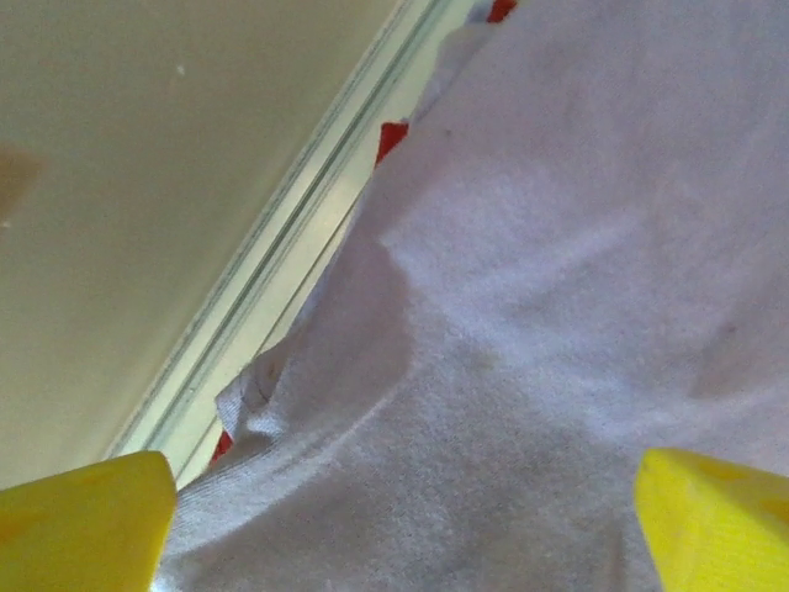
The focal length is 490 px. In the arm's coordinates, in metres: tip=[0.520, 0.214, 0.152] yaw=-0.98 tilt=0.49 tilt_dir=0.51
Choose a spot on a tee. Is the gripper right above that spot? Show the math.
Tee: pixel (555, 247)
Going straight down, the gripper lands at: (399, 447)
Gap right in the image: about 0.034 m
Gap up in the image: about 0.046 m
Image right, in the arm's axes = (cos(yaw), sin(yaw)) = (cos(-0.98), sin(-0.98)) = (0.557, -0.830)
Image up, in the arm's axes = (-sin(yaw), cos(yaw)) = (0.830, 0.557)
Move = gap right * image right + gap up * image up = 0.034 * (0.557, -0.830) + 0.046 * (0.830, 0.557) = (0.057, -0.003) m
Target = tip + move = (0.520, 0.214) + (0.057, -0.003) = (0.577, 0.211) m
Length of the move = sqrt(0.057^2 + (-0.003)^2) = 0.057 m
Lined up (within 0.02 m)? 0.057 >= 0.02, so no
